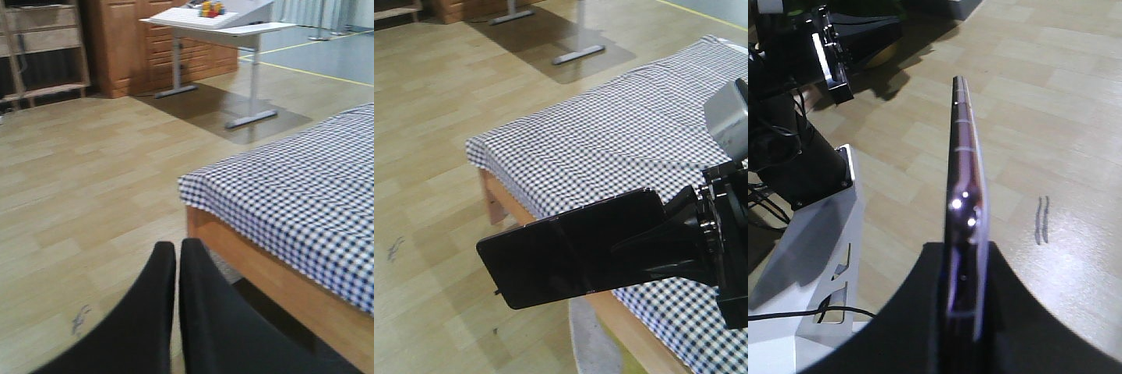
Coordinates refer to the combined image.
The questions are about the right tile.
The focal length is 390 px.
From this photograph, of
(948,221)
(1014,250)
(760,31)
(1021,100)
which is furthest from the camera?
(1021,100)

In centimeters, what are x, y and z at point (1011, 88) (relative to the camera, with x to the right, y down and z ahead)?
(33.1, -42.1, 163.3)

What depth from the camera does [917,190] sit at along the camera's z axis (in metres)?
1.494

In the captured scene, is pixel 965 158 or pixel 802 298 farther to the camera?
pixel 802 298

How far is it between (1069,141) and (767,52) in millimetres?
1190

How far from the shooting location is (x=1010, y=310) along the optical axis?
3.13 inches

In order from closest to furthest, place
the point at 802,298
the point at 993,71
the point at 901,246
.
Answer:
the point at 802,298
the point at 901,246
the point at 993,71

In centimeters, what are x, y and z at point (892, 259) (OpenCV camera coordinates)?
(-14.5, 25.0, 135.7)

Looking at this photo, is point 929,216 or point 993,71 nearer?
point 929,216

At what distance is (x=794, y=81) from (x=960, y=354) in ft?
1.311

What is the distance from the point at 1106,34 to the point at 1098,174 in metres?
0.750

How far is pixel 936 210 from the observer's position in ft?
4.629

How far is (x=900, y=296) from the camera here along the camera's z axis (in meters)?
0.088

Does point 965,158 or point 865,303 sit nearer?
point 965,158

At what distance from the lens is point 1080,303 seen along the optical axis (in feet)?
3.501

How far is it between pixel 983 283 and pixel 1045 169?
1.321 m

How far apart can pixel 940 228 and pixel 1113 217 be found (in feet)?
1.857

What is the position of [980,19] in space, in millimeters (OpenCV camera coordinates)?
(238, -872, 1983)

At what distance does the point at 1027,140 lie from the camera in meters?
1.451

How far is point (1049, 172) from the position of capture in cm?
134.0

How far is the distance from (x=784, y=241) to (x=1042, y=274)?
820mm

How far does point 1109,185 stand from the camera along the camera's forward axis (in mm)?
1239

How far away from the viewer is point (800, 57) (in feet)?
1.332
